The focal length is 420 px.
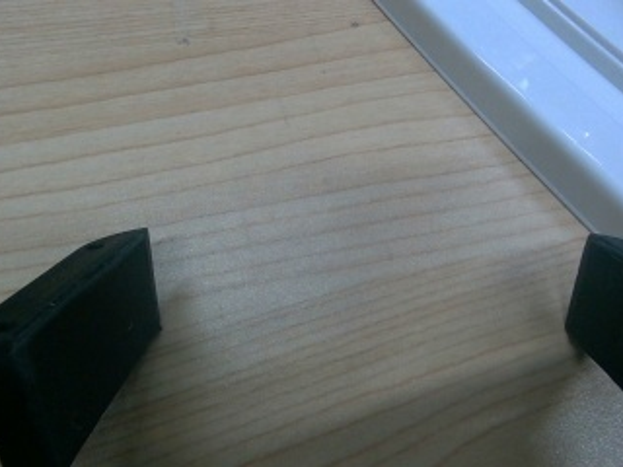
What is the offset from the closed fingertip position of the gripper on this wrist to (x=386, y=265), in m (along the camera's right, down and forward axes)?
(0.006, 0.000, -0.010)

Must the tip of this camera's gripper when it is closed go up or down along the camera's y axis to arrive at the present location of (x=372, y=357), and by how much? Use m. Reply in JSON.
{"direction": "down", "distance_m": 0.020}

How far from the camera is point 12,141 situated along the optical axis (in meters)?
0.121

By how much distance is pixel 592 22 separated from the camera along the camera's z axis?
0.136m

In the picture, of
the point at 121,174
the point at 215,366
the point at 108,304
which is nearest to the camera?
the point at 108,304

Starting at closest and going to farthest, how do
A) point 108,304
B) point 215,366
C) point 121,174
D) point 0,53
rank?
1. point 108,304
2. point 215,366
3. point 121,174
4. point 0,53

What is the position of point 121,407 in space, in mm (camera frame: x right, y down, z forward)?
(-41, 37, 91)

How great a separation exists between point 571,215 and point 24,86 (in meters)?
0.161

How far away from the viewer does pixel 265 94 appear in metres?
0.126

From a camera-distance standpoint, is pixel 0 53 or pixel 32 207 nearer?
pixel 32 207

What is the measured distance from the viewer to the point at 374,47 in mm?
133

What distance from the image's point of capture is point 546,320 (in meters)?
0.096

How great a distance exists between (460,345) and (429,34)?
0.320ft

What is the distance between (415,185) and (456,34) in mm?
56

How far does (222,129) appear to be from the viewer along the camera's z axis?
12.1 cm

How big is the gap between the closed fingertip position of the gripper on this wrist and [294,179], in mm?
28

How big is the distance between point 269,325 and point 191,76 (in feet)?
0.264

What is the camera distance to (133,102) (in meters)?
0.126

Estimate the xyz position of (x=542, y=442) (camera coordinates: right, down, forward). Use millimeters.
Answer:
(48, 43, 86)

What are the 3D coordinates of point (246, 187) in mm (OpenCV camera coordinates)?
(-17, -12, 113)

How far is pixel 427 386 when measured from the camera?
0.299 ft

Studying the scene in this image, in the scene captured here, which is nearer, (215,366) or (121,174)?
(215,366)

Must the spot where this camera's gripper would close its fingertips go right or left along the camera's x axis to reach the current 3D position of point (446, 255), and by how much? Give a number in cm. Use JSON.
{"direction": "right", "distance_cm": 2.1}

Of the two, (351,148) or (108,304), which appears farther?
(351,148)

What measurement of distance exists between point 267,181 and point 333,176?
1.8 centimetres

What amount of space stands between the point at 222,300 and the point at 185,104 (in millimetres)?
61

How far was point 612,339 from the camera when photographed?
72 millimetres
